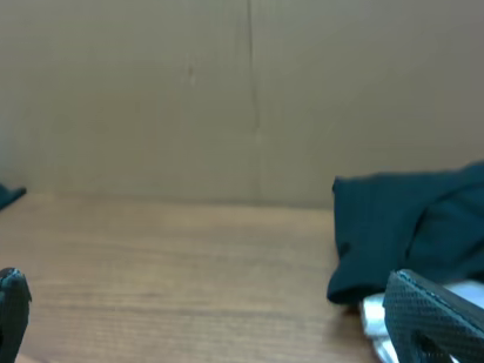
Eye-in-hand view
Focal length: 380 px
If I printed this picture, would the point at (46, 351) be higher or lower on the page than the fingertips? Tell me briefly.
The point at (46, 351) is lower in the picture.
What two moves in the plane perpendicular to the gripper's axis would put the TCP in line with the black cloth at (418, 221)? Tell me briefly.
Go 8.2 inches right and 5.8 inches down.
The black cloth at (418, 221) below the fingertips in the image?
No.
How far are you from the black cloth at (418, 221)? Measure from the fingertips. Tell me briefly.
I estimate 13.9 inches.
